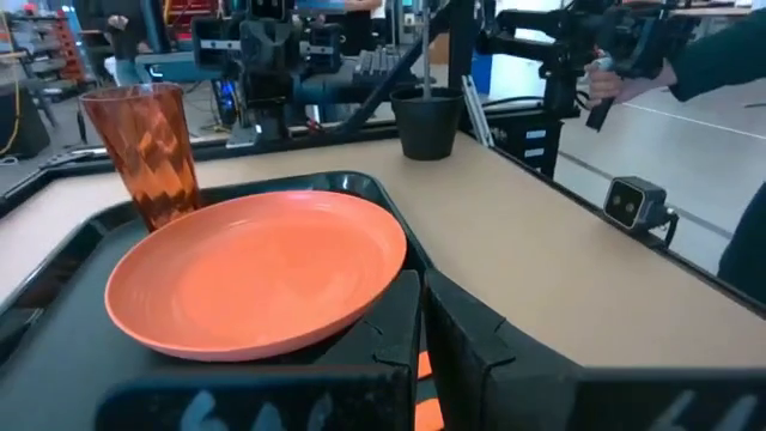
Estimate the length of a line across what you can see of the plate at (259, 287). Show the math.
Physical size ≈ 23.9 cm
Edge pixels: (105, 307), (406, 246)
Apparent size = √((406 − 105)² + (307 − 246)²) = 307 px
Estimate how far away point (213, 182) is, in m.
0.587
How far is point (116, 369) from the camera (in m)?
0.285
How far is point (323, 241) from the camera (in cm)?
41.5
